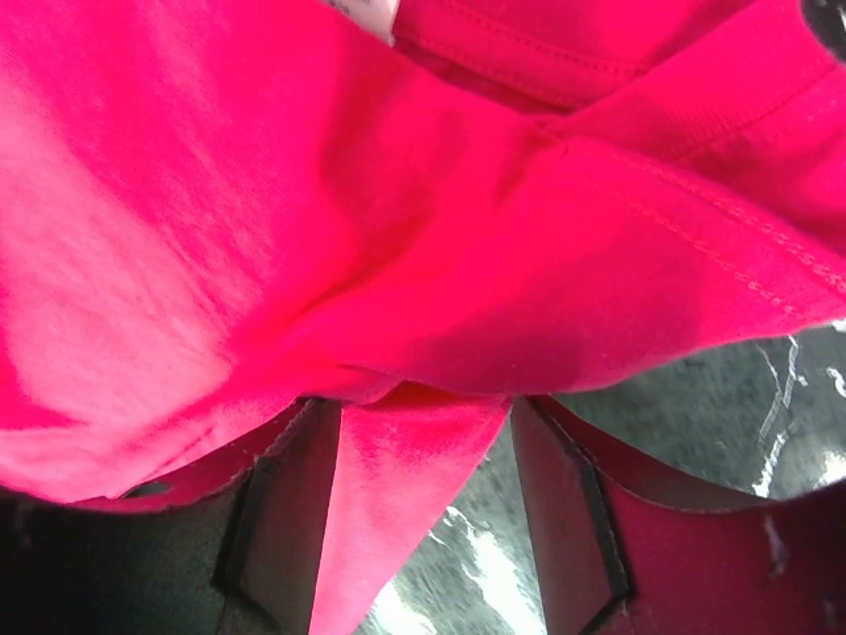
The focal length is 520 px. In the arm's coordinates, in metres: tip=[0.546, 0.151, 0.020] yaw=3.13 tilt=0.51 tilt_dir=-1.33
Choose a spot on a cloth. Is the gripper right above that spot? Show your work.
Cloth: at (266, 208)
Going straight down, the gripper lands at: (422, 389)
Error right in the picture ≈ -0.039 m
Error up in the picture ≈ 0.052 m
Picture right, in the arm's axes = (cos(yaw), sin(yaw)) = (cos(3.13), sin(3.13)) = (-1.000, 0.012)
Picture up, in the arm's axes = (-sin(yaw), cos(yaw)) = (-0.012, -1.000)
Move = error right × picture right + error up × picture up = -0.039 × (-1.000, 0.012) + 0.052 × (-0.012, -1.000) = (0.038, -0.052) m
New position = tip + move = (0.546, 0.151) + (0.038, -0.052) = (0.584, 0.099) m
Distance to move = √(0.038² + (-0.052)²) = 0.064 m
Lined up (within 0.02 m)? 0.064 ≥ 0.02, so no
